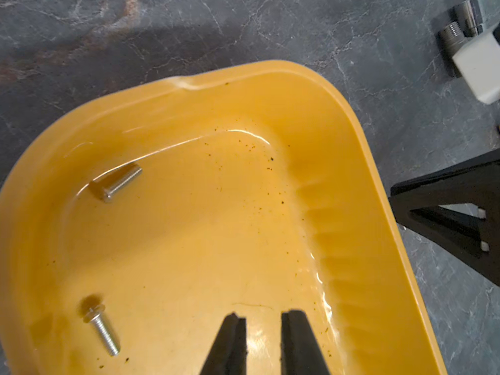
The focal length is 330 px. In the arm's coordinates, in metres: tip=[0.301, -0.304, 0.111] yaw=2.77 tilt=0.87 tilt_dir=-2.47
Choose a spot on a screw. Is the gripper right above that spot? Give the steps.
Screw: at (94, 316)
Spot straight below the gripper: (258, 334)
Gap right in the image ≈ -0.034 m
Gap up in the image ≈ -0.009 m (measured parallel to the ground, though from here the point appears above the landing spot)
Image right, in the arm's axes = (cos(yaw), sin(yaw)) = (cos(2.77), sin(2.77)) = (-0.932, 0.363)
Image up, in the arm's axes = (-sin(yaw), cos(yaw)) = (-0.363, -0.932)
Move = gap right × image right + gap up × image up = -0.034 × (-0.932, 0.363) + (-0.009) × (-0.363, -0.932) = (0.035, -0.004) m
Goal = tip + move = (0.301, -0.304) + (0.035, -0.004) = (0.336, -0.308) m
Distance to move = √(0.035² + (-0.004)²) = 0.035 m
Lined up (within 0.02 m)? 0.035 ≥ 0.02, so no
